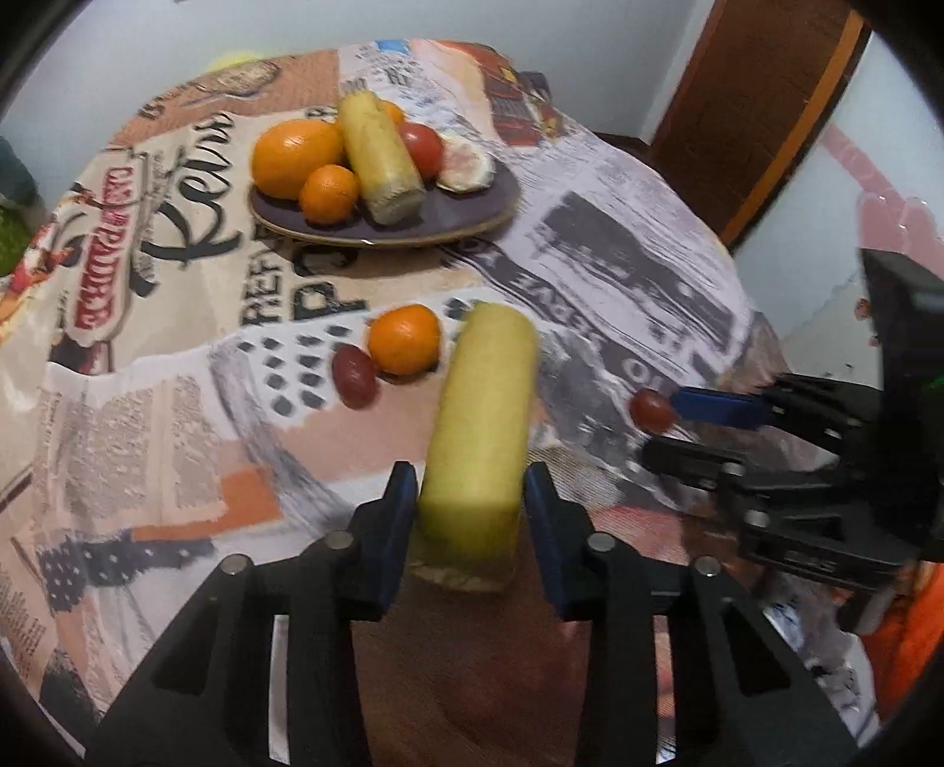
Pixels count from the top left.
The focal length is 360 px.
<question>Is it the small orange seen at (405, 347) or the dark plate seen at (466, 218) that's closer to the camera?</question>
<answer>small orange</answer>
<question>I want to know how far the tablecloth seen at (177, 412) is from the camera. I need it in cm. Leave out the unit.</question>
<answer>13.2</answer>
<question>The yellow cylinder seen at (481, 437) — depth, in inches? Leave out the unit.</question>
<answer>4.7</answer>
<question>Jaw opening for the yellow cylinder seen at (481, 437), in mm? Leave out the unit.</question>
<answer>34</answer>
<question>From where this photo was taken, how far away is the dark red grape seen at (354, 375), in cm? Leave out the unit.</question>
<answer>14.3</answer>
